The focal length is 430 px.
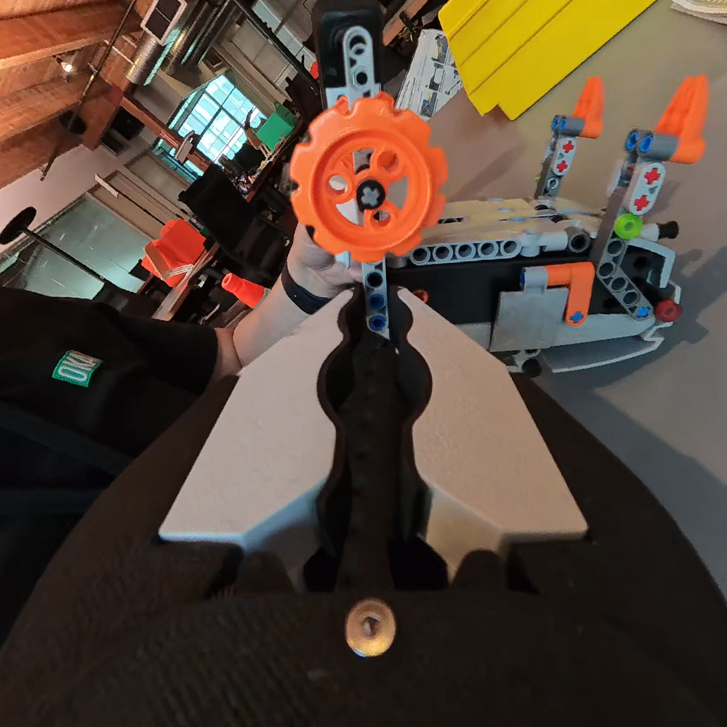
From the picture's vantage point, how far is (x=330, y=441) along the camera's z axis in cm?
8.1

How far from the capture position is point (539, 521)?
0.221 ft

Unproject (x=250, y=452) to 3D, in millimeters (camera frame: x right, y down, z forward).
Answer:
(-20, 15, 79)

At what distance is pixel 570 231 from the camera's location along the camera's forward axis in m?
0.143

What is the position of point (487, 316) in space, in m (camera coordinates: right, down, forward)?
(0.046, -0.019, 0.157)

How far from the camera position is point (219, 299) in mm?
3299

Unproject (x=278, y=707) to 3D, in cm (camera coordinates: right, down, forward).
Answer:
(-0.9, 3.5, 4.8)

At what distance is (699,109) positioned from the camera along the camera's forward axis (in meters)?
0.114

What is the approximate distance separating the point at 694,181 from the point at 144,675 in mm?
276

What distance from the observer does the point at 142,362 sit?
1.225 feet

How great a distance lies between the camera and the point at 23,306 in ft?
1.135

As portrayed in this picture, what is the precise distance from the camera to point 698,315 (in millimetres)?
169

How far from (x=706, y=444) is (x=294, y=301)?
305 mm

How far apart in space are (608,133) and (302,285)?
0.251m

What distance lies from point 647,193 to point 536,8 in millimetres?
325

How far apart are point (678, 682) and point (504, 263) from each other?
119mm

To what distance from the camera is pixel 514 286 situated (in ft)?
0.493
